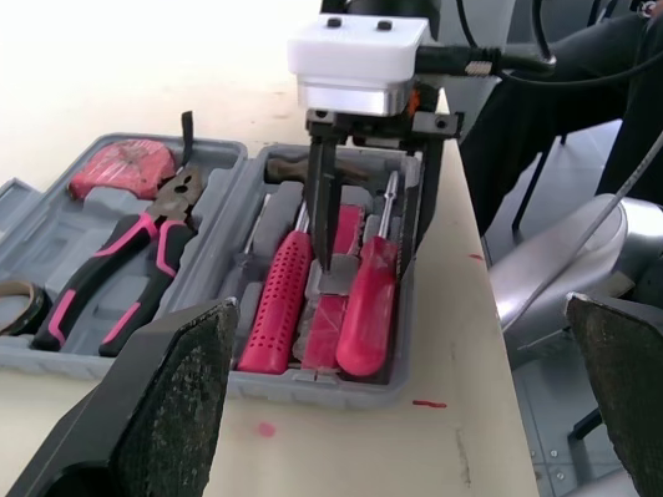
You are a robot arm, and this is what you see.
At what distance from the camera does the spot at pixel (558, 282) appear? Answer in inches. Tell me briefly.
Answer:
Roughly 16.2 inches.
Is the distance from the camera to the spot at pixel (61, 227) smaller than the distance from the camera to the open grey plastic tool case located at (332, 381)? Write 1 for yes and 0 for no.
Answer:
0
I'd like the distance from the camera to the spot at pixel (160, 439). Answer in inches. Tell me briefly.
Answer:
2.6 inches or so.
